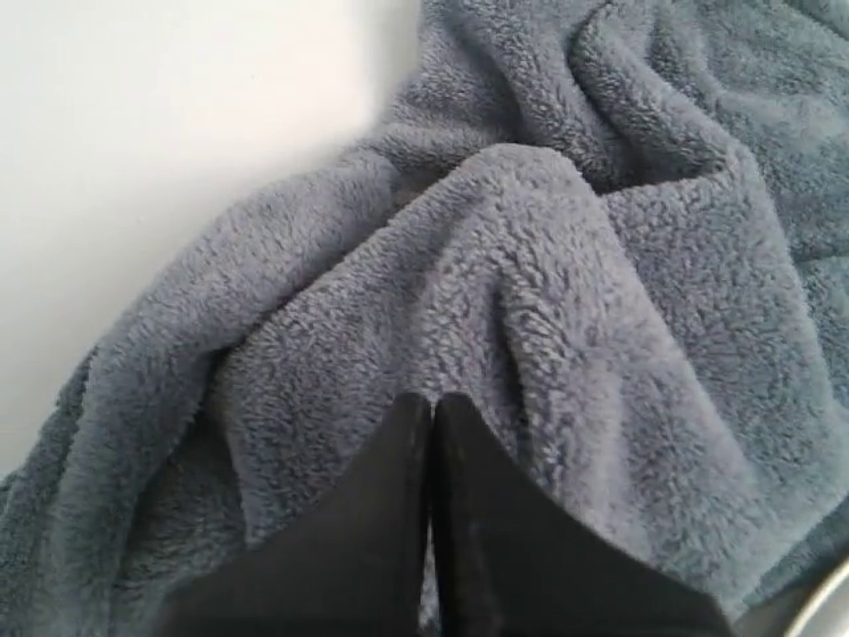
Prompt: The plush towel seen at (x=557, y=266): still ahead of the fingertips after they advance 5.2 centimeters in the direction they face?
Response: no

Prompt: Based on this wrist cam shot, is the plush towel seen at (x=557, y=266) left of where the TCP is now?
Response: no

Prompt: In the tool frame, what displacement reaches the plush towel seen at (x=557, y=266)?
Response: right by 2.9 centimeters, up by 2.8 centimeters and forward by 3.7 centimeters

